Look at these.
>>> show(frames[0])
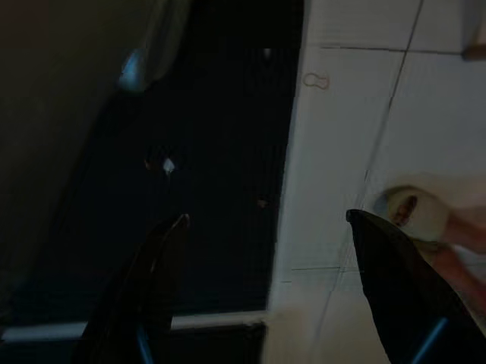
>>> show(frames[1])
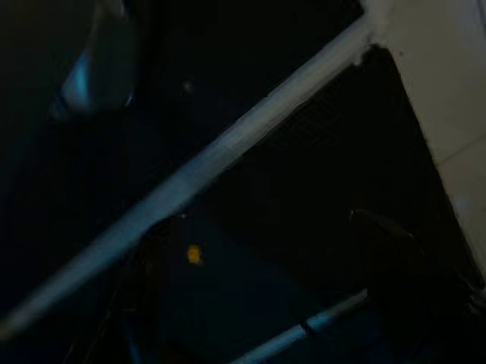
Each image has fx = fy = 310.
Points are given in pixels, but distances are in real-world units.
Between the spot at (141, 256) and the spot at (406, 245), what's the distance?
The Euclidean distance from the spot at (141, 256) to the spot at (406, 245) measures 0.071 m.
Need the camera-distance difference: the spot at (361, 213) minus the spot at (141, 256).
Depth-wise, the spot at (361, 213) exceeds the spot at (141, 256) by 0.020 m.
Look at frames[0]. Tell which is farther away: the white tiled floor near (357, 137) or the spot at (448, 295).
Of the white tiled floor near (357, 137) and the spot at (448, 295), the one sitting further away is the white tiled floor near (357, 137).
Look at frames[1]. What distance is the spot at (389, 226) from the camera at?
As far as I can tell, the spot at (389, 226) is 0.091 m from the camera.
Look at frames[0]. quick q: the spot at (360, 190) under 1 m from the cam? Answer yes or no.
yes
